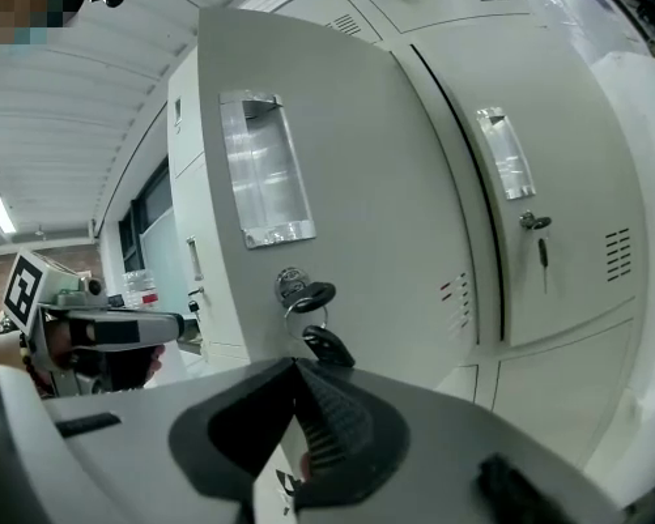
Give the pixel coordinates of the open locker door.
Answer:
[331,188]

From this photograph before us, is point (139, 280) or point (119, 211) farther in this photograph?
point (119, 211)

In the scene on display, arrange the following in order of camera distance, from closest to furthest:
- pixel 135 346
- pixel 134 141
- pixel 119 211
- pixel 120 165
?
pixel 135 346
pixel 134 141
pixel 120 165
pixel 119 211

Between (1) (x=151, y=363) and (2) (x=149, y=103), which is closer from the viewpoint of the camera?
(1) (x=151, y=363)

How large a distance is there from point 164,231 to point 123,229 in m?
1.921

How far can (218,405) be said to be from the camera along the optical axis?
0.165 ft

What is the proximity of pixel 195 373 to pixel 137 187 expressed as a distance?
2.681m

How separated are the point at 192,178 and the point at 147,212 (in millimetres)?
2955

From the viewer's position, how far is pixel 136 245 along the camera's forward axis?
2.157 meters

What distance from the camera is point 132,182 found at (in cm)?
179.5

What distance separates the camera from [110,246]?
2.285 meters

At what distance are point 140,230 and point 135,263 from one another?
1.920 feet

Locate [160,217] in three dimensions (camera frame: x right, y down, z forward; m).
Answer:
(-2.082, -0.572, 1.911)

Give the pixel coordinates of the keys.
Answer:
(310, 298)

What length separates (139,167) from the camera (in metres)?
1.622

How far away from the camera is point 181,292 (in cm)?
182.4

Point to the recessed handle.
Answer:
(259, 170)

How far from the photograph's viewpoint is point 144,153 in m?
1.457

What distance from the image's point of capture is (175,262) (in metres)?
1.810

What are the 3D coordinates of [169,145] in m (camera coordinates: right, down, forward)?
(-0.456, -0.353, 0.418)
